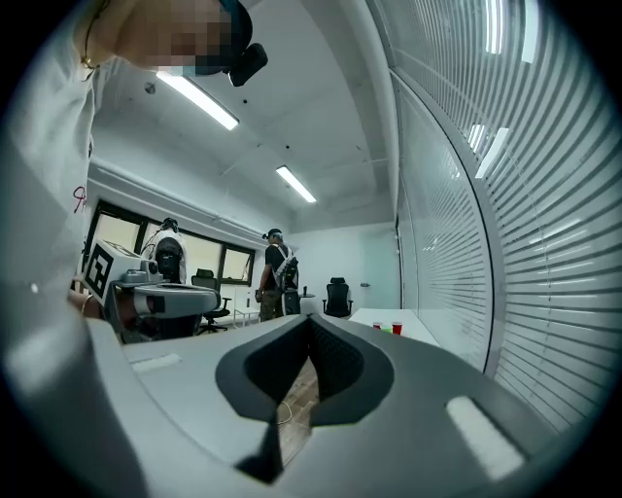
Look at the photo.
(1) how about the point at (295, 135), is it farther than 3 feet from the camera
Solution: Yes
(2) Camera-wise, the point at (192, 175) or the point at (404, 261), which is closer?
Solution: The point at (404, 261)
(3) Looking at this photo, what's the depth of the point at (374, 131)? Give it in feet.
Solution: 7.3 feet
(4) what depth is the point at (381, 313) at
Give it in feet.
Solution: 4.7 feet
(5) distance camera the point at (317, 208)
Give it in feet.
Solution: 15.6 feet
